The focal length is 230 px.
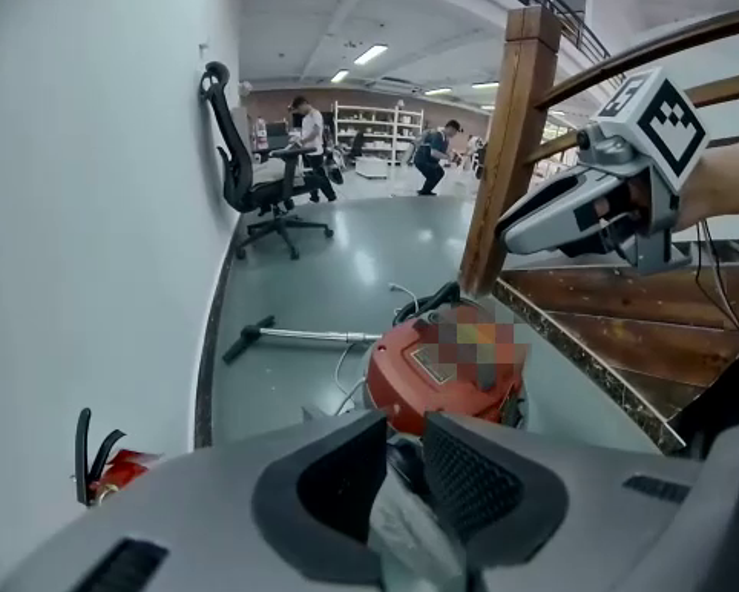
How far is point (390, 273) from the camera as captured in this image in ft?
4.29

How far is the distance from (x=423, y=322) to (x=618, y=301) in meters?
0.80

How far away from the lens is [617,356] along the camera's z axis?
21.45 inches

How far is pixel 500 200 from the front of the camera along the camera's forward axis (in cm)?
79.9

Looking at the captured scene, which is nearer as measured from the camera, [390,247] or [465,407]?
[465,407]

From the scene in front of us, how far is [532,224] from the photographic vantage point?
0.14 m

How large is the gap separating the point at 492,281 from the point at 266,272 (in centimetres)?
125.4

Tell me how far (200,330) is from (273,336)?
278 mm

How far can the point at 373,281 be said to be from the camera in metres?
1.24

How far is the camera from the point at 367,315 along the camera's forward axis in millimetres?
1022

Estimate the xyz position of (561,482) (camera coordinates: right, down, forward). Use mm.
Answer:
(51, 53, 39)

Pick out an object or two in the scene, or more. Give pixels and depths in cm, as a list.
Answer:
- black office chair [259,190]: 118.0 cm

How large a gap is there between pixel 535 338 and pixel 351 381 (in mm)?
820

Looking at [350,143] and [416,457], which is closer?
[416,457]

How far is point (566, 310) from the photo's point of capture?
0.74 m

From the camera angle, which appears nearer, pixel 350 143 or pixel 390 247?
pixel 390 247

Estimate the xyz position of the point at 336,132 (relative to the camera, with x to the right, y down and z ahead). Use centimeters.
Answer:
(-94.3, -415.3, 526.0)

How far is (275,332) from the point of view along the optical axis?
0.84m
